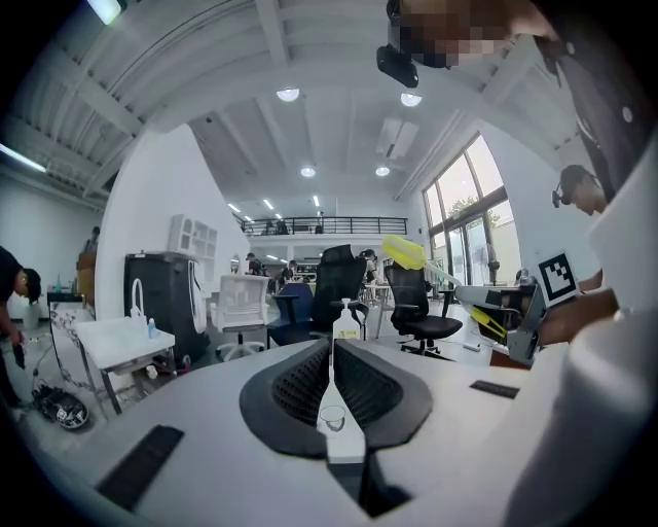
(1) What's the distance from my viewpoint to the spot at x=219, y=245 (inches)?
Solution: 124.6 inches
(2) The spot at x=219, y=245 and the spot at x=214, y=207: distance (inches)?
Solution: 35.4 inches
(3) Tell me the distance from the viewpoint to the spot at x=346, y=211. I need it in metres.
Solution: 6.840 metres
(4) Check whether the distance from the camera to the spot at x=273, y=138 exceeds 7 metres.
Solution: Nope
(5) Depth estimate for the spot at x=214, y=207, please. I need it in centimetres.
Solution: 299.1 centimetres
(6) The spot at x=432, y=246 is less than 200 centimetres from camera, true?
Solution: Nope
